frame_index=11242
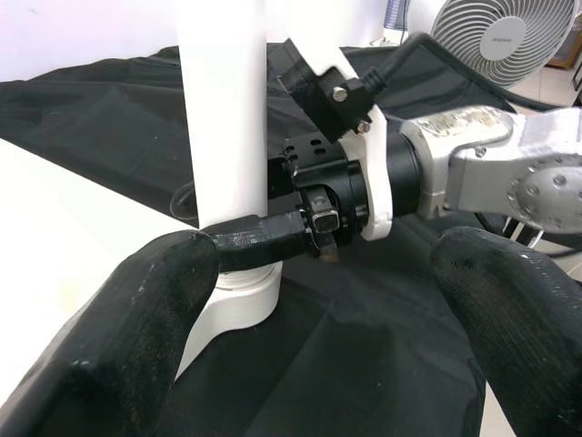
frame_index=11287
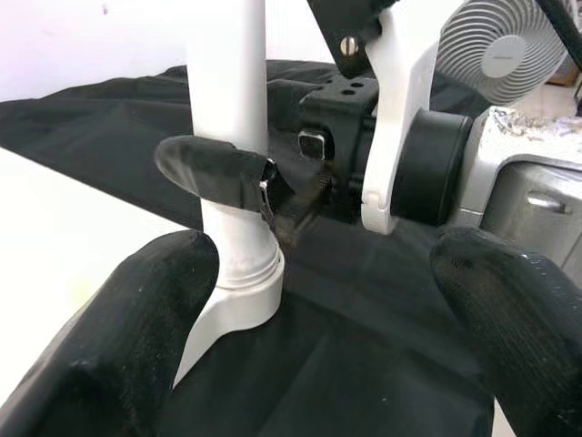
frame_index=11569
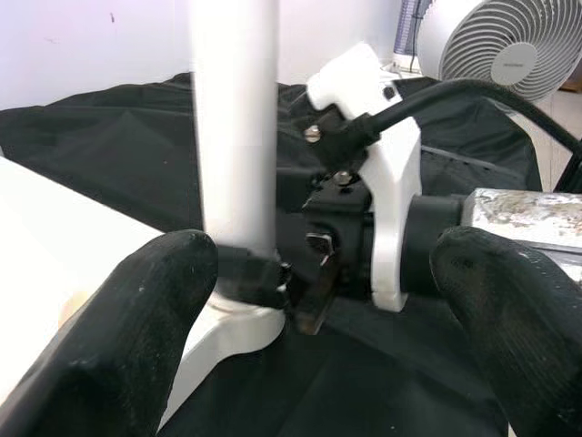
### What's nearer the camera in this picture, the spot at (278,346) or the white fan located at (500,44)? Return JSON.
{"result": "spot at (278,346)"}

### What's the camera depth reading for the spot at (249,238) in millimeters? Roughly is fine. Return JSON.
{"result_mm": 213}

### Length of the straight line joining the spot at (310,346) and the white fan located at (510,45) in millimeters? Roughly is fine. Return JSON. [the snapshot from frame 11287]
{"result_mm": 548}

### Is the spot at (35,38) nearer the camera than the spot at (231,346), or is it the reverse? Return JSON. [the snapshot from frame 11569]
{"result": "spot at (231,346)"}

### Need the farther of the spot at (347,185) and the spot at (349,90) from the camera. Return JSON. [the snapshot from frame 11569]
{"result": "spot at (347,185)"}

